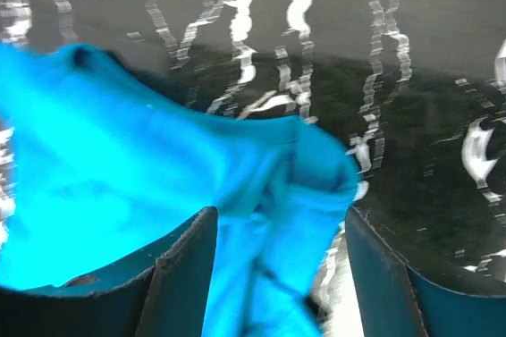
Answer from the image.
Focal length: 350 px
Q1. Is the fingertip distance to the teal cloth at column 116, row 164 shorter than 21 cm?
A1. Yes

